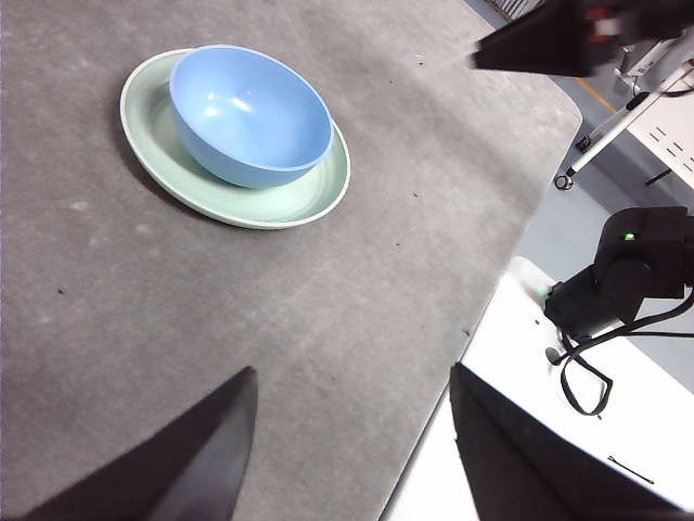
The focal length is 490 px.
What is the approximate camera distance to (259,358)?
1.163 ft

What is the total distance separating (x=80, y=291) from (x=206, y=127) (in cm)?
19.3

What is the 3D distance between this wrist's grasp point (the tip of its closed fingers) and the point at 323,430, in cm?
24.5

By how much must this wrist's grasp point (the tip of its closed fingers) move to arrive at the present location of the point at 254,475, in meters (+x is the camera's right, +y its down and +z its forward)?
(-0.065, 0.106, 0.189)

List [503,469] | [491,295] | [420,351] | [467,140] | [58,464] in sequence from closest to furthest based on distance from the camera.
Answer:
[503,469], [58,464], [420,351], [491,295], [467,140]

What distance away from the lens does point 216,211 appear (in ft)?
1.243

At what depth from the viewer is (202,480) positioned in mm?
88

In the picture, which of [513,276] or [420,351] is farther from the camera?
[513,276]

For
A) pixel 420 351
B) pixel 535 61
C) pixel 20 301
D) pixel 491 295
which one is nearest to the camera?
pixel 20 301

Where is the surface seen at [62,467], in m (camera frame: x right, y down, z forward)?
(-0.158, 0.112, 0.267)

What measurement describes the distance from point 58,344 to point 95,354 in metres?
0.022

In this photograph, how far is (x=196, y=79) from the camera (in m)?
0.422

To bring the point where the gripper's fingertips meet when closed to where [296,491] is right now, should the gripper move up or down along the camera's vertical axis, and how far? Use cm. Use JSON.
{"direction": "down", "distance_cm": 11.9}

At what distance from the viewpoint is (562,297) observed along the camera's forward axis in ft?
1.687

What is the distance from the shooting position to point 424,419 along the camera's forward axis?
39.3 cm

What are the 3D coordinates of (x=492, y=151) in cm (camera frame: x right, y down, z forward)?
(18.6, -14.9, 66.8)

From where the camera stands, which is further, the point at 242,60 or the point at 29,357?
the point at 242,60

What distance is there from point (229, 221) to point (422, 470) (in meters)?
0.239

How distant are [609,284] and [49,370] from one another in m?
0.447

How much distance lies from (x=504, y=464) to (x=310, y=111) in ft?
1.388

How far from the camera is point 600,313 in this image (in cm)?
47.7

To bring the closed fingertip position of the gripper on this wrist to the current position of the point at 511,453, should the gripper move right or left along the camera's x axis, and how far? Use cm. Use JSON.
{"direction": "right", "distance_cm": 2.5}

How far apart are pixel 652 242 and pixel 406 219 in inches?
8.69

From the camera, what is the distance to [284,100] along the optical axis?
469mm

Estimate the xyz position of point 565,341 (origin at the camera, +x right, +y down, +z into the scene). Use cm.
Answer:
(21.8, 8.3, 51.3)

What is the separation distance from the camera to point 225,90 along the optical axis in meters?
0.454

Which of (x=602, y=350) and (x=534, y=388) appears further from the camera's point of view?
(x=602, y=350)
